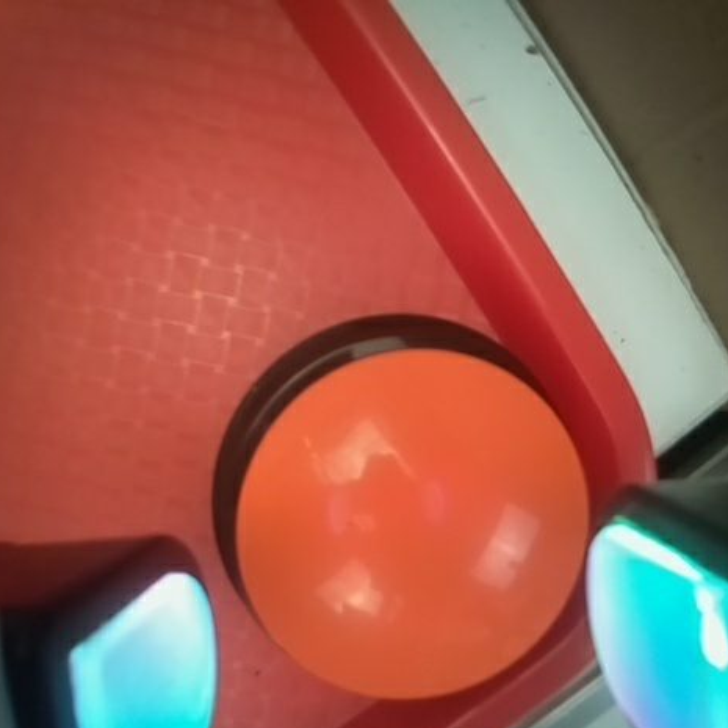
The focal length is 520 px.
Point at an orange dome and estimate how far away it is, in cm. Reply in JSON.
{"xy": [410, 533], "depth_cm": 9.8}
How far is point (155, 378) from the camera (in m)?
0.122
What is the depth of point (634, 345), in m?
0.149
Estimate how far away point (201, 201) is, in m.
0.122
